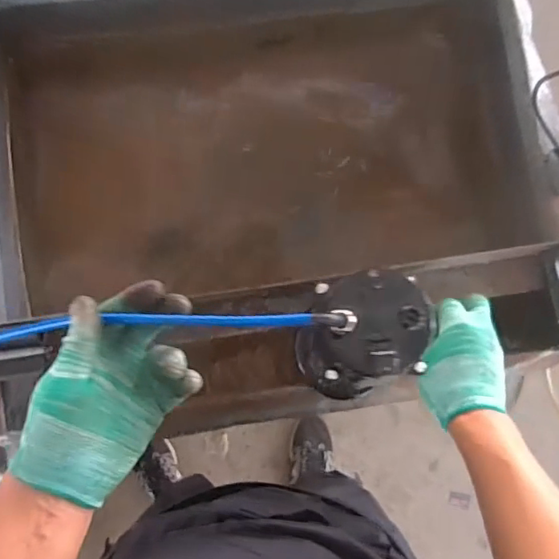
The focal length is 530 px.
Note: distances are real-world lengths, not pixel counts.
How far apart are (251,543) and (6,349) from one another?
39.4 centimetres

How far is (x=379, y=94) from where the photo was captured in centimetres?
87.3

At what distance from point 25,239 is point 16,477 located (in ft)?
1.585

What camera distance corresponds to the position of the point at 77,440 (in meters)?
0.354

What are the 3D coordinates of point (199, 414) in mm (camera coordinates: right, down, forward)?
(-95, 163, 611)

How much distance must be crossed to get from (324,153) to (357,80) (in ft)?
0.399

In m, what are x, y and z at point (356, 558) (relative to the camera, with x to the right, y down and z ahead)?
(0.060, 0.221, 0.396)

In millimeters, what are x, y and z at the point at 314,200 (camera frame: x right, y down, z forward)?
(53, -114, 851)

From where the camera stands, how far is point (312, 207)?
85.1 centimetres

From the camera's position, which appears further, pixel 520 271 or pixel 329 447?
pixel 329 447

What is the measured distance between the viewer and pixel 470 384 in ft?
1.581

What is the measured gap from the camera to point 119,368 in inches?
15.74

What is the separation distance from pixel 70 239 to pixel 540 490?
2.455ft

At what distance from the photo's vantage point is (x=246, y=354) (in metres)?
0.746

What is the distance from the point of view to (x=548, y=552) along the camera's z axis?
37.9 cm

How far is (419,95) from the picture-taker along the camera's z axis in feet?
3.008

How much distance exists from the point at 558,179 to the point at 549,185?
12mm

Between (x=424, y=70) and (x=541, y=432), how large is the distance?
0.958 m

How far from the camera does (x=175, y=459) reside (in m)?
1.296
